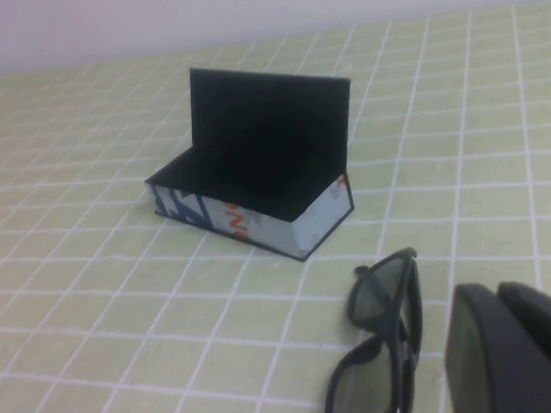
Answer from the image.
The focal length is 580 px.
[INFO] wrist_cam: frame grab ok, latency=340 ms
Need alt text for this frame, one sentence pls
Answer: A pair of dark glasses and a black-and-white box sit on a pale tiled surface.
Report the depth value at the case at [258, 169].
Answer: About 47.0 cm.
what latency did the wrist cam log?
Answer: 340 ms
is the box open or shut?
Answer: It's open, with its black flap standing up at the back.
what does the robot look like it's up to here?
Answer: The gripper seems to be near the glasses, possibly to pick them up, though the photo alone doesn't confirm it.
